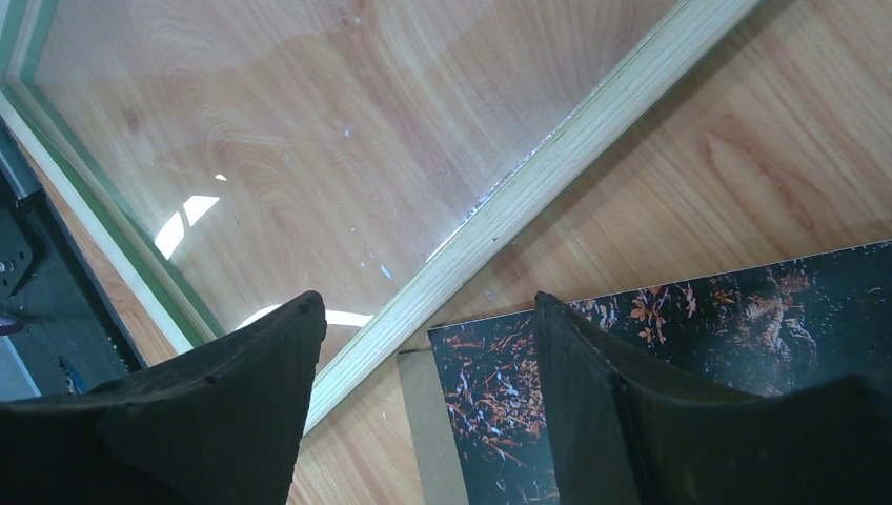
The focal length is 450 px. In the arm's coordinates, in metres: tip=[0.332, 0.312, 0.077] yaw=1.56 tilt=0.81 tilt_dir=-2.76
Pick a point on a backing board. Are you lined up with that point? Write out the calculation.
Backing board: pixel (430, 422)
Going straight down, the gripper lands at: (464, 280)
Error right in the image ≈ -0.026 m
Error up in the image ≈ -0.078 m
Image right, in the arm's axes = (cos(yaw), sin(yaw)) = (cos(1.56), sin(1.56)) = (0.011, 1.000)
Image up, in the arm's axes = (-sin(yaw), cos(yaw)) = (-1.000, 0.011)
Move = error right * image right + error up * image up = -0.026 * (0.011, 1.000) + (-0.078) * (-1.000, 0.011) = (0.078, -0.027) m
New position = tip + move = (0.332, 0.312) + (0.078, -0.027) = (0.410, 0.285) m
Distance to move = sqrt(0.078^2 + (-0.027)^2) = 0.083 m
Lined up (within 0.02 m)? 0.083 >= 0.02, so no
